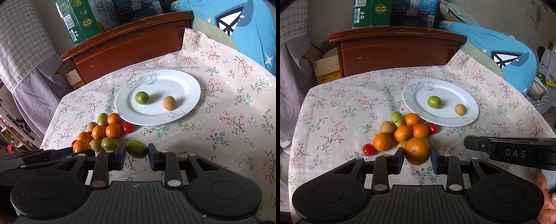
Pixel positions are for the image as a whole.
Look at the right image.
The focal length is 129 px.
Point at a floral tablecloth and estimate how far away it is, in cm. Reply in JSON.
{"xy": [340, 110], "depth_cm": 26.6}
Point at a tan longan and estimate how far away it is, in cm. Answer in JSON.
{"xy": [387, 127], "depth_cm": 22.2}
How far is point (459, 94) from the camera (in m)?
0.362
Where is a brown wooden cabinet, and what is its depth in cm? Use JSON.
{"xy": [397, 52], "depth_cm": 37.8}
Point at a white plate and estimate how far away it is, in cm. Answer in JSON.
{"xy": [452, 90], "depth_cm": 37.5}
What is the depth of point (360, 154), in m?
0.198
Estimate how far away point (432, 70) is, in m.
0.459
